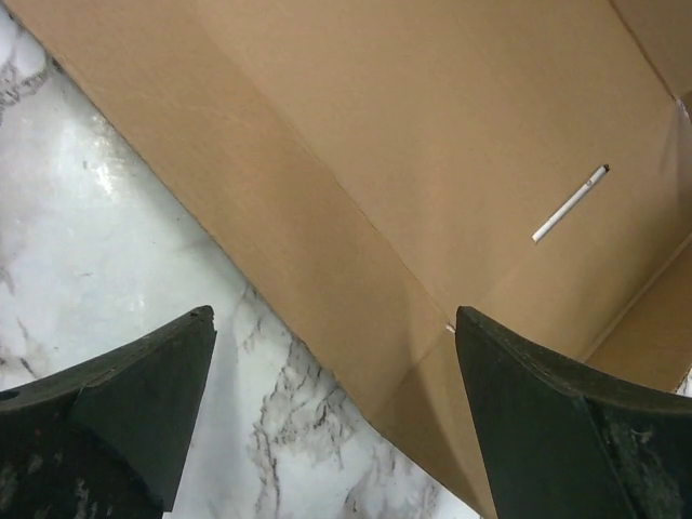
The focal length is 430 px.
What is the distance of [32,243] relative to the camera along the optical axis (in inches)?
6.13

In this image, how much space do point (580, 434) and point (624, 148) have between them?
0.209 meters

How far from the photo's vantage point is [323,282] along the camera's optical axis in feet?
0.580

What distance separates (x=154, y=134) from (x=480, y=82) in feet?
0.489

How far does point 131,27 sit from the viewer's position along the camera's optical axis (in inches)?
6.45

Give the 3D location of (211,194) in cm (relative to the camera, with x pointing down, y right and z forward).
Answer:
(-2.7, -5.5, 16.8)

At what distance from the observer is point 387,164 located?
189 millimetres

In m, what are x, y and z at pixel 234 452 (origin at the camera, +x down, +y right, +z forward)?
(0.077, -0.047, 0.172)

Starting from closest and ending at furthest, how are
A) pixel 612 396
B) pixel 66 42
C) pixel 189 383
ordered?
pixel 612 396, pixel 189 383, pixel 66 42

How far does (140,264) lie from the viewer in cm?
16.4

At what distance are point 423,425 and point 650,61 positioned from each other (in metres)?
0.228

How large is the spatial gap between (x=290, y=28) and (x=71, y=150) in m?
0.101

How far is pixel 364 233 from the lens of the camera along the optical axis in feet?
0.605

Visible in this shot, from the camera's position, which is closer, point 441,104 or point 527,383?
point 527,383

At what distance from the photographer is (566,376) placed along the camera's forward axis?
8.3 centimetres

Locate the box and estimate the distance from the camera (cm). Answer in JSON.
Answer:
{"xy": [433, 162], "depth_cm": 19.5}

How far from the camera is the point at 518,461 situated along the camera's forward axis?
3.65 inches

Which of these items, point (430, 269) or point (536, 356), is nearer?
point (536, 356)
